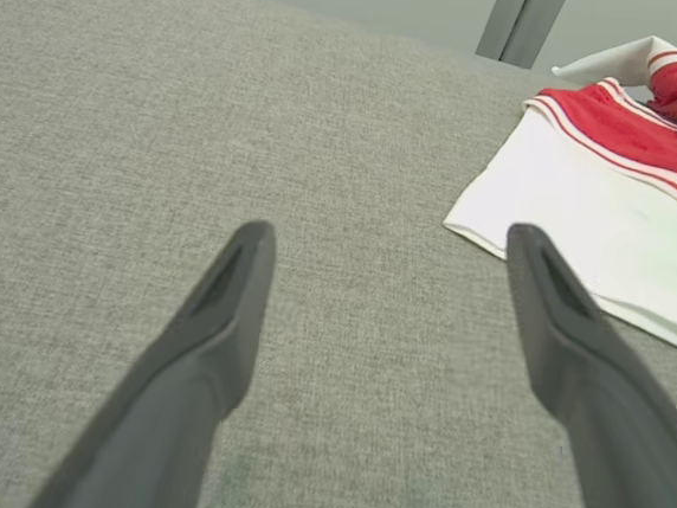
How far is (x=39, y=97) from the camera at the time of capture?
0.744 ft

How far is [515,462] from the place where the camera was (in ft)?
0.539

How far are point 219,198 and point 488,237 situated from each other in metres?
0.102

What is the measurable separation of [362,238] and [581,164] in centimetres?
13.4

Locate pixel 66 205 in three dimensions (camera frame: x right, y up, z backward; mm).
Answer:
(-88, 16, -192)

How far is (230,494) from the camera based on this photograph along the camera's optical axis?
0.145 metres

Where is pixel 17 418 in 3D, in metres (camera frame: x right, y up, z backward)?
(-0.078, -0.040, -0.146)

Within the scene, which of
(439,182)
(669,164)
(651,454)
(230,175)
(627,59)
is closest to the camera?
(651,454)

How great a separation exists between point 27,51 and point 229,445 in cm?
19.7

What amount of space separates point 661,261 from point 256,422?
0.579 feet

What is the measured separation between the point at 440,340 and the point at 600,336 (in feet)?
0.366

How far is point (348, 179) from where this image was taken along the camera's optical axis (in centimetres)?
23.2

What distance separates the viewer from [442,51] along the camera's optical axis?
368 mm

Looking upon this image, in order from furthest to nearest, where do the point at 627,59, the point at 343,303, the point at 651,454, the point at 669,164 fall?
the point at 627,59 → the point at 669,164 → the point at 343,303 → the point at 651,454

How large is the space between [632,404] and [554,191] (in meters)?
0.200

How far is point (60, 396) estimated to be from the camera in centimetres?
15.1

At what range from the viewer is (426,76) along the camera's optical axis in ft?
1.052

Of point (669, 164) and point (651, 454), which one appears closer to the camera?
point (651, 454)

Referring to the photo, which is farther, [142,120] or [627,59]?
[627,59]

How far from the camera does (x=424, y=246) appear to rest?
213 millimetres

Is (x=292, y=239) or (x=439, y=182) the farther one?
(x=439, y=182)

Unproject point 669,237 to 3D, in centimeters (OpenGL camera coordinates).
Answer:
(14.4, 0.7, -24.0)

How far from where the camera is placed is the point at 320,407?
163 mm
